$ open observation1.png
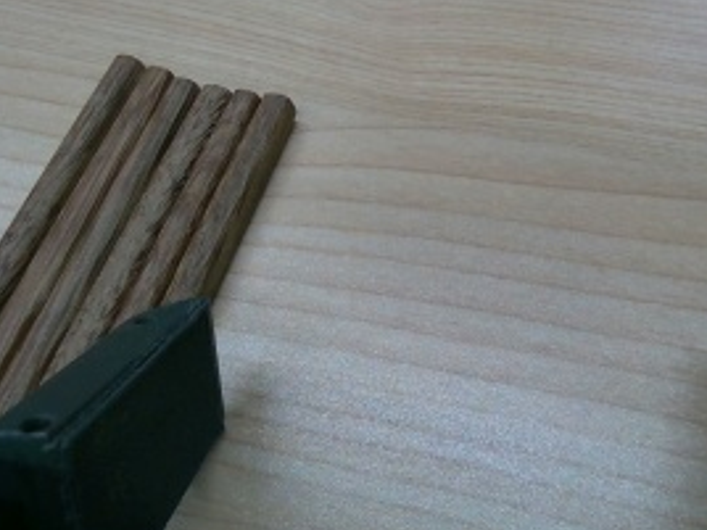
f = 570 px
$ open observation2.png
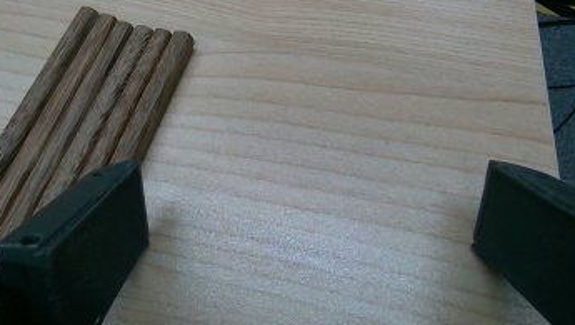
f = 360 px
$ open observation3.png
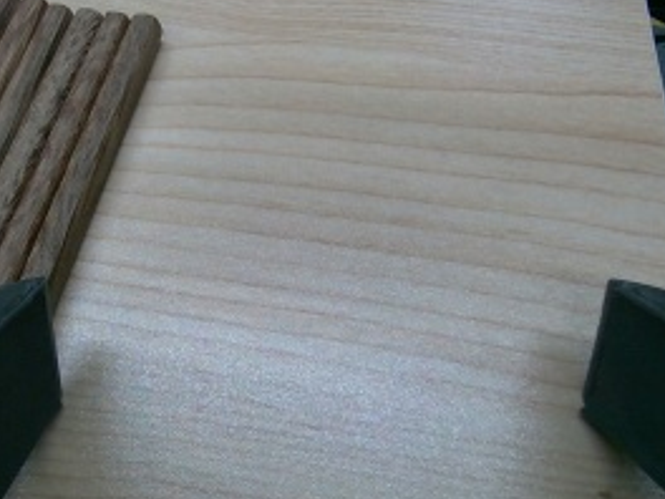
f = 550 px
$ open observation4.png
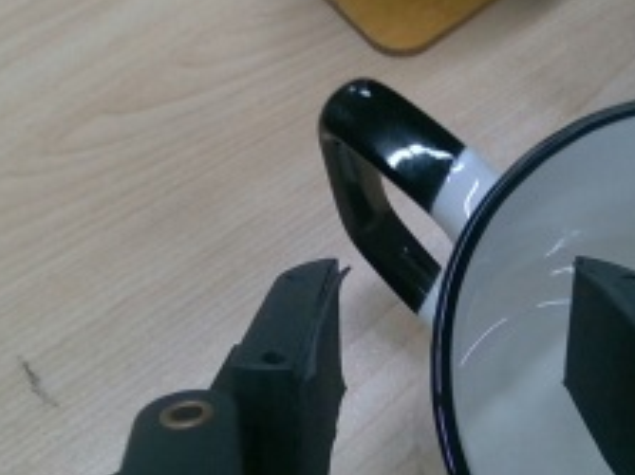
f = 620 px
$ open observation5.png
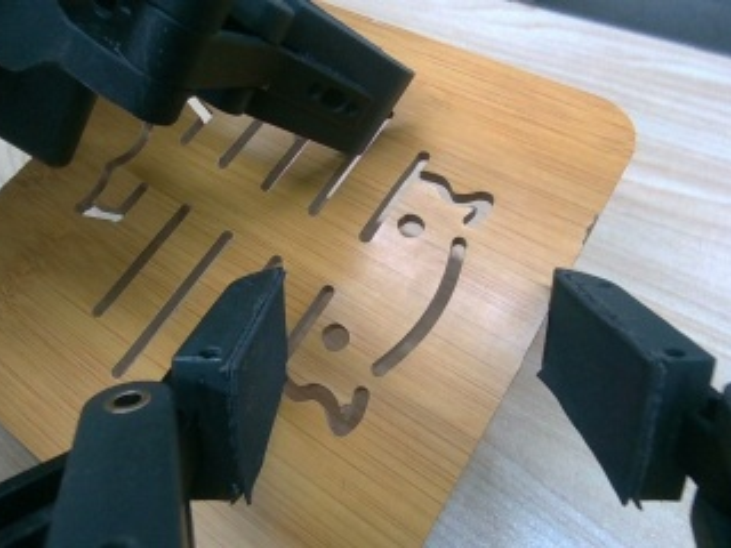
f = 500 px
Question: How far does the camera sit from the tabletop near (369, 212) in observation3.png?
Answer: 116 millimeters

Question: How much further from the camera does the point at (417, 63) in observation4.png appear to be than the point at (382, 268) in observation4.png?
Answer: 56 millimeters

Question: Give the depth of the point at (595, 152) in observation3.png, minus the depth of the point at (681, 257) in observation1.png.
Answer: 23 millimeters

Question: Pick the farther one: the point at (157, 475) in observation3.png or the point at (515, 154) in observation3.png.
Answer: the point at (515, 154) in observation3.png

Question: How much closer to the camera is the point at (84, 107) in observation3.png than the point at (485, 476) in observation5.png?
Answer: 31 millimeters

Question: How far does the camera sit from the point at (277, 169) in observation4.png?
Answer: 202 millimeters

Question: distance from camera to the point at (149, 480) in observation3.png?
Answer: 87 millimeters

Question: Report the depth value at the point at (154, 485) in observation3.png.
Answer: 87 millimeters

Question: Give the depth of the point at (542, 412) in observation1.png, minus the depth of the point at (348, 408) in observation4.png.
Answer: -76 millimeters

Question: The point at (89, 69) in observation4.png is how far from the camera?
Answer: 224 millimeters

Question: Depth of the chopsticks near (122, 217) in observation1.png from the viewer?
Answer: 118 millimeters

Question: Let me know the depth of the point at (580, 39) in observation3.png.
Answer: 145 millimeters

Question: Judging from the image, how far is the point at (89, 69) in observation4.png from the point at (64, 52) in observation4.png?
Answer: 12 millimeters

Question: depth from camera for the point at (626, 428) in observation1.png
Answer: 91 millimeters

